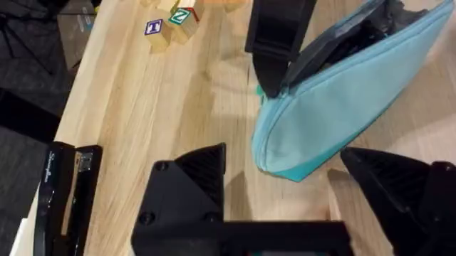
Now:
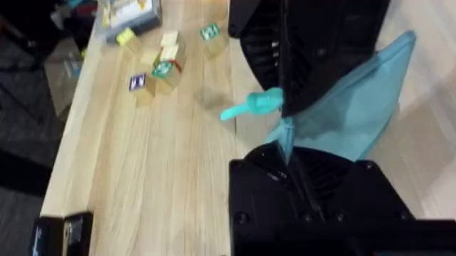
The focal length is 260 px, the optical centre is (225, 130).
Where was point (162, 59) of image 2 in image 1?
[179, 6]
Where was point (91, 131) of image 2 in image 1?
[105, 74]
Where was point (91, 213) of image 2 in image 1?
[101, 147]
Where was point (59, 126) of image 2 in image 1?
[69, 80]
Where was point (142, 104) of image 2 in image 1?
[156, 50]
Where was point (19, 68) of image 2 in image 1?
[32, 18]
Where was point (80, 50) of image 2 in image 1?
[93, 5]
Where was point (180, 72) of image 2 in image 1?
[197, 21]
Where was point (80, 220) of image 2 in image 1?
[90, 152]
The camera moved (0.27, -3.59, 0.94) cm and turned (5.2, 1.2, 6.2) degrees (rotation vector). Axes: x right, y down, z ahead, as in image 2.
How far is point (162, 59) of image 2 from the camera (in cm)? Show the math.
In image 1: (179, 6)
Lens distortion: small
With the camera's turn undone = (179, 6) rotated by (-5.2, -1.2, -6.2) degrees = (164, 39)
Shift in y = 39 - 59 = -20 px
Pixels from centre = 39 - 130 = -91 px
Depth = (focal length · move down - pixels from centre · move ahead) / shift = (260 · (-3.59) - (-91) · 0.94) / (-20) = (-933.4 - (-85.54)) / (-20) = -847.86 / (-20) = 42.4 cm
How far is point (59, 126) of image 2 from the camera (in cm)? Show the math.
In image 1: (69, 80)
Lens distortion: small
With the camera's turn undone = (69, 80) rotated by (-5.2, -1.2, -6.2) degrees = (60, 121)
Shift in y = 121 - 126 = -5 px, too small to triangulate
Depth ≈ 180.0 cm
